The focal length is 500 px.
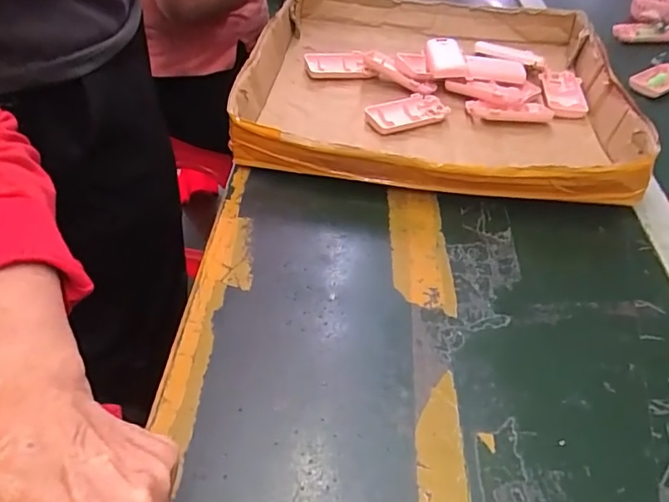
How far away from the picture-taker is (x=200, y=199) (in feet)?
4.466

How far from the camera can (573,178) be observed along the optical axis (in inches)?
17.08

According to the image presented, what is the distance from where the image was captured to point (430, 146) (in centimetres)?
54.2

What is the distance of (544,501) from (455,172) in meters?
0.253

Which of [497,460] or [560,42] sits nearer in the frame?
[497,460]

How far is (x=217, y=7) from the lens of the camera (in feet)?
2.225

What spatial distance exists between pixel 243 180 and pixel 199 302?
0.475ft

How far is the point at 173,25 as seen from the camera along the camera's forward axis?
2.351 ft

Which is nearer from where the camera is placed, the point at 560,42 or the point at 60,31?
the point at 60,31

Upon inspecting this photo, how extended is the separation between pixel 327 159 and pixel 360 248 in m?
0.087

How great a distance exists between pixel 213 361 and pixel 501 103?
41.9 centimetres

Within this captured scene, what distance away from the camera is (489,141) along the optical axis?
0.554m

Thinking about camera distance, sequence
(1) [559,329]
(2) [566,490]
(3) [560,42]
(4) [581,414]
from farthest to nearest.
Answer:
(3) [560,42]
(1) [559,329]
(4) [581,414]
(2) [566,490]

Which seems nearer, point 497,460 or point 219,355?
point 497,460

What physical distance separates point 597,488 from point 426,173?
0.861 feet

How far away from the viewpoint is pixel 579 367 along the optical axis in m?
0.371

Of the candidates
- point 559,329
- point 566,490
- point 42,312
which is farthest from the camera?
point 559,329

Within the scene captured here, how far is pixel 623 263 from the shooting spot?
17.30 inches

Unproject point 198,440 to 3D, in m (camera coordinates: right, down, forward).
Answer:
(-0.085, 0.118, 0.324)

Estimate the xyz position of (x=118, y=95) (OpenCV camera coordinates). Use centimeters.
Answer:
(-19.3, -13.9, 44.2)

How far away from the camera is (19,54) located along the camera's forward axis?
1.161 feet

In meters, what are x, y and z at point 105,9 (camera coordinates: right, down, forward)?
(-0.183, -0.194, 0.392)

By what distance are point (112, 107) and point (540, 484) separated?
441 mm
